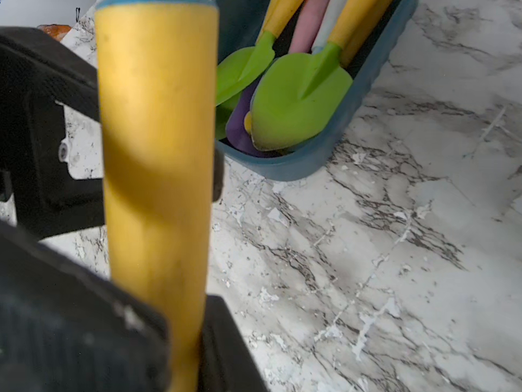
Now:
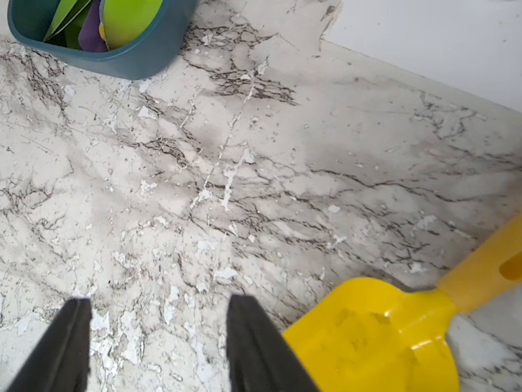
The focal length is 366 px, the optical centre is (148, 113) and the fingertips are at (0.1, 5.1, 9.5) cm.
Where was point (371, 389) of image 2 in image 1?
out of view
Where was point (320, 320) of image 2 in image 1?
out of view
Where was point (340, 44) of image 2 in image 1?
out of view
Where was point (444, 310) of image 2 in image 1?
out of view
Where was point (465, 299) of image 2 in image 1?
out of view
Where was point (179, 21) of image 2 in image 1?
[333, 135]
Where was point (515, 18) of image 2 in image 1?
out of view
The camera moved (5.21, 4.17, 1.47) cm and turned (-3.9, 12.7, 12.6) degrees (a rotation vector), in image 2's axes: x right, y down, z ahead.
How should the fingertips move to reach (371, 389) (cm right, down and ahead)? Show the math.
In image 1: out of view, so can't triangulate
Estimated depth ≈ 19.7 cm
Right of the camera ≈ 12.0 cm
Down from the camera ≈ 13.9 cm
Offset = (right, down, depth) − fingertips = (12.0, 13.9, 19.7) − (0.1, 5.1, 9.5) = (11.9, 8.8, 10.2) cm
Is that point where the fingertips would close? no
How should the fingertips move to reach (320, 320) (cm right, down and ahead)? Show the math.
In image 1: out of view, so can't triangulate
Estimated depth ≈ 20.5 cm
Right of the camera ≈ 9.7 cm
Down from the camera ≈ 10.8 cm
Offset = (right, down, depth) − fingertips = (9.7, 10.8, 20.5) − (0.1, 5.1, 9.5) = (9.6, 5.7, 11.0) cm
Is that point where the fingertips would close? no
